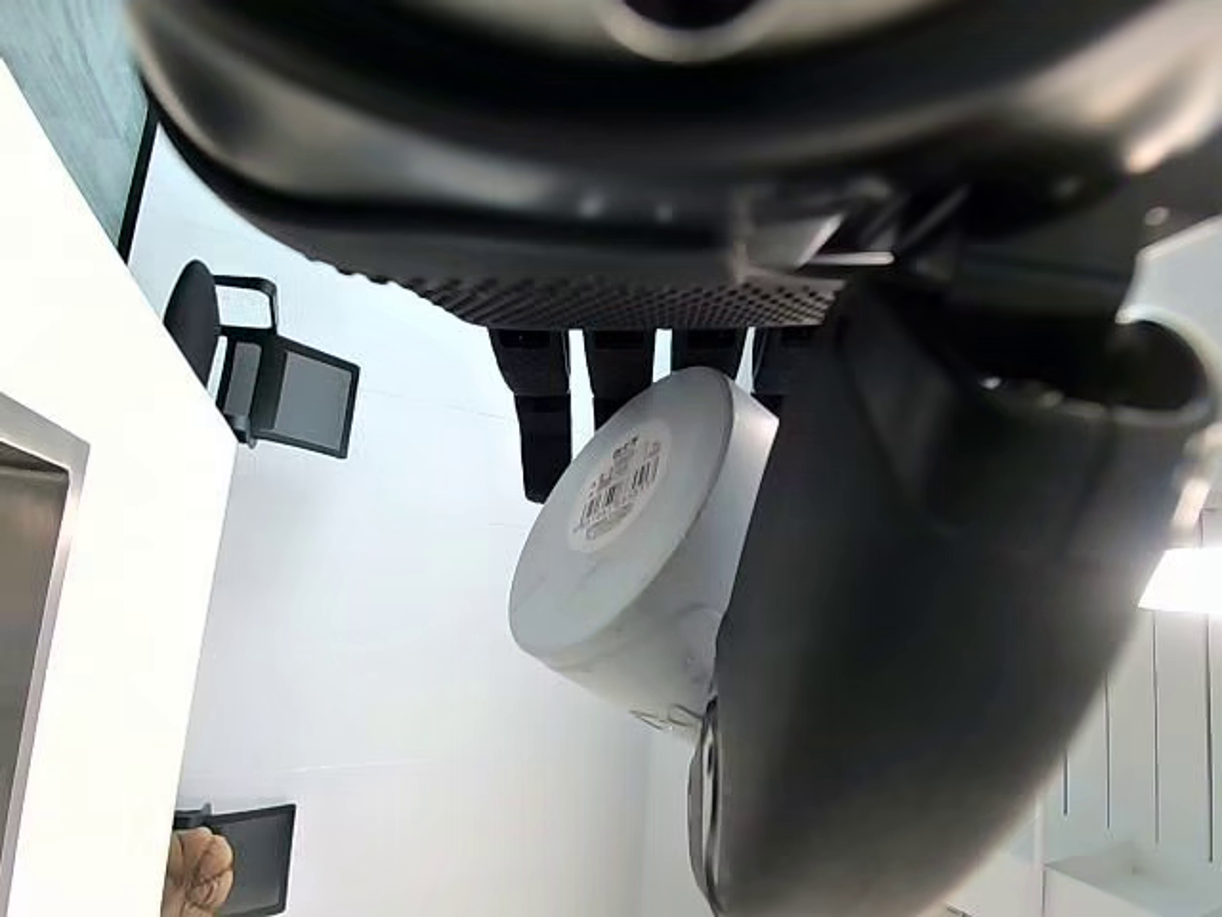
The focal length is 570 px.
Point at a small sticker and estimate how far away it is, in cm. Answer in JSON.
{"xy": [621, 486], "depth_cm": 10.8}
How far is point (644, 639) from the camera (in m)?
0.087
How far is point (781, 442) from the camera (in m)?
0.061
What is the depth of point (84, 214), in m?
0.426
